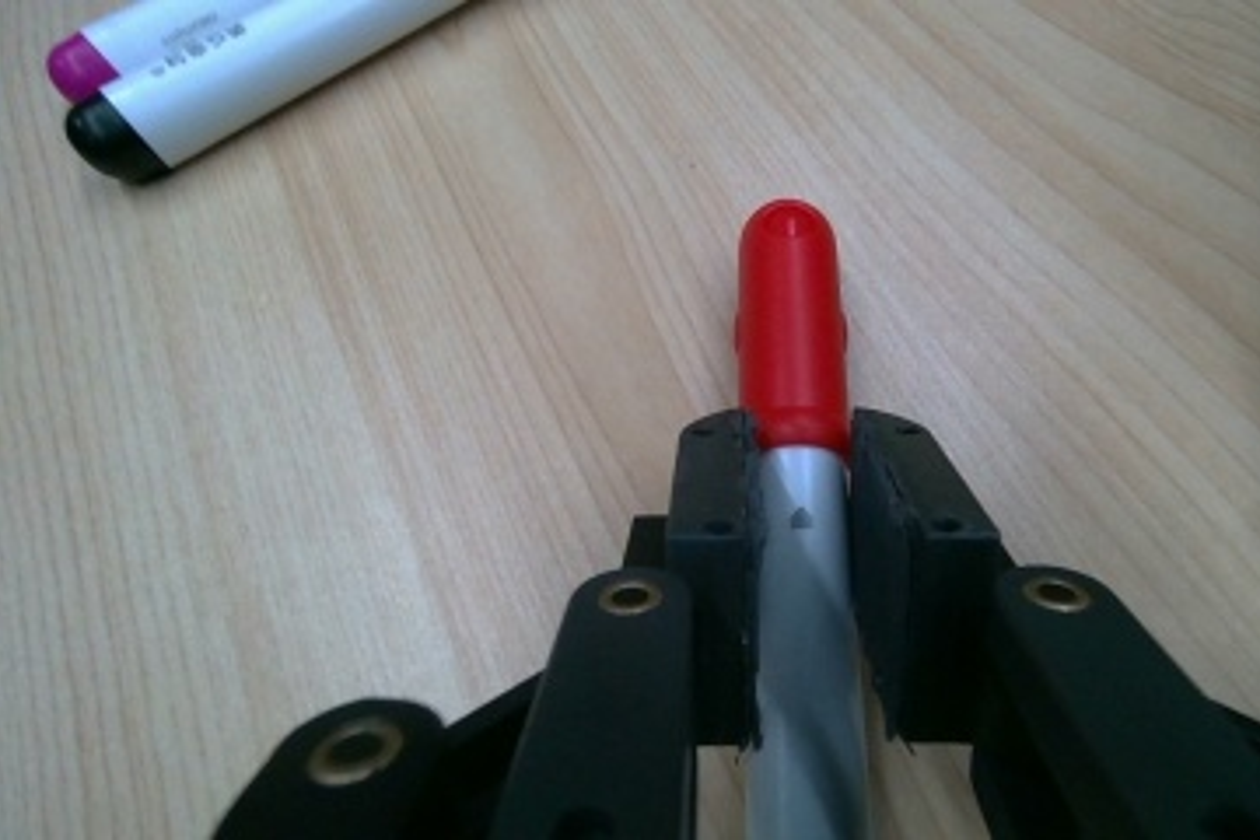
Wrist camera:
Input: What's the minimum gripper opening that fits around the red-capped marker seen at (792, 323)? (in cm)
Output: 1.5 centimetres.
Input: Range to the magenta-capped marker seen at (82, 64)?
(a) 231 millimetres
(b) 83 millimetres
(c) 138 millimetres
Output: c
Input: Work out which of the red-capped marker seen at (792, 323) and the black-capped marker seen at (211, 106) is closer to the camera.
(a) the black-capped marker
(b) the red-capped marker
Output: b
